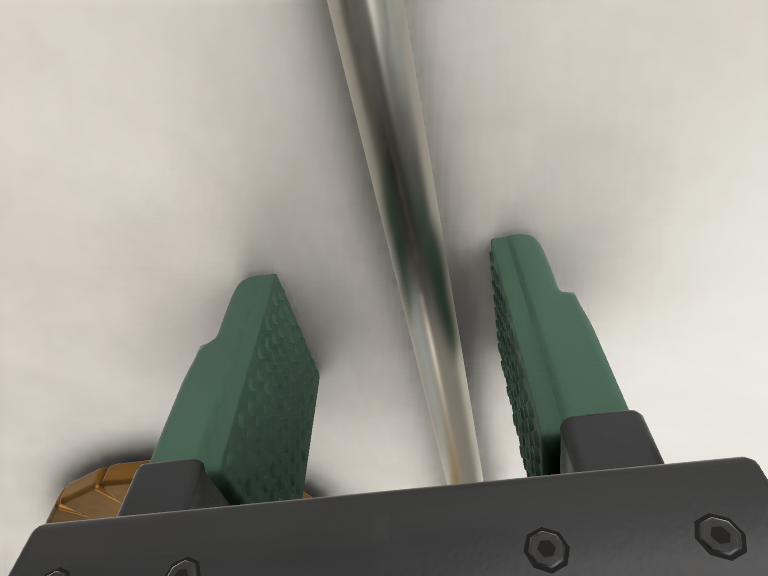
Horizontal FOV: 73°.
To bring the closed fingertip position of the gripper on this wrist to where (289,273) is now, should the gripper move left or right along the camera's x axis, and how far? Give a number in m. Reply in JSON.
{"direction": "left", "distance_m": 0.025}

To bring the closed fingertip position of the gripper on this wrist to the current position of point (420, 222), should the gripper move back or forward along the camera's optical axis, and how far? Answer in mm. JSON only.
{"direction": "back", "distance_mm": 32}

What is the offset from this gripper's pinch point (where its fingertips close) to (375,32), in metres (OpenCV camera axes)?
(-0.004, -0.045, -0.053)

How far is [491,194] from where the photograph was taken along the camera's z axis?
10.9 centimetres

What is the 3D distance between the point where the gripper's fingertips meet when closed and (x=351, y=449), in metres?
0.061

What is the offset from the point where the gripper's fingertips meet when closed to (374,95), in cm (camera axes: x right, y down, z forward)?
(-0.4, -3.8, -4.7)

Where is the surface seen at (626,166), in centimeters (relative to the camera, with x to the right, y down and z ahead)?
(4.9, -2.5, 10.5)

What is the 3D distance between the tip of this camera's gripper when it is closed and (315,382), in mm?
29

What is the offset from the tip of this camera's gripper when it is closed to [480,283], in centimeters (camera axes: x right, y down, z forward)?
(2.0, -0.8, -0.7)

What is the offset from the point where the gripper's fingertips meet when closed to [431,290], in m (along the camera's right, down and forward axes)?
(0.007, -0.006, -0.021)

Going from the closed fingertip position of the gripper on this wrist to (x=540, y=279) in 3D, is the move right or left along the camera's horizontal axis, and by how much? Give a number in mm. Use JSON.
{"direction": "right", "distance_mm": 28}

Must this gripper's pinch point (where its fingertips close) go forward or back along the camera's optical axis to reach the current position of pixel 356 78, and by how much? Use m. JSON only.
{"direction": "back", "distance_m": 0.048}

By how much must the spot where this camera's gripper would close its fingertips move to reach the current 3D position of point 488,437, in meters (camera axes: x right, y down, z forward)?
(0.030, 0.041, 0.033)

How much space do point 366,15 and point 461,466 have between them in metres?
0.122

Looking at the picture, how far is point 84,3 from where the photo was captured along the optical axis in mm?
87

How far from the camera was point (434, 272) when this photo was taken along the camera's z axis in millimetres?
108

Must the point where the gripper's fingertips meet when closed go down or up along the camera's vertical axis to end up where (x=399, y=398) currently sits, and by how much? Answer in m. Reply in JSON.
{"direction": "down", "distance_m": 0.026}

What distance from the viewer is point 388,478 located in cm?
18.0
